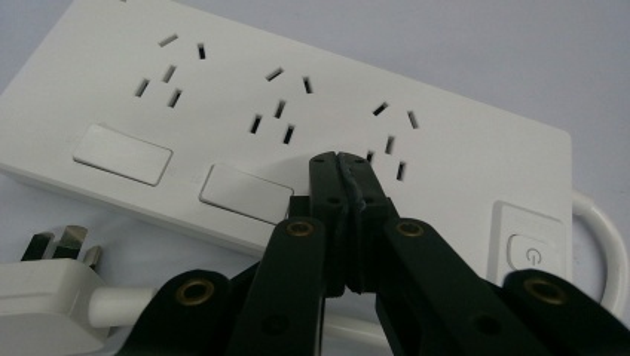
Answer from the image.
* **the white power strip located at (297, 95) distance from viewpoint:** 12.6cm
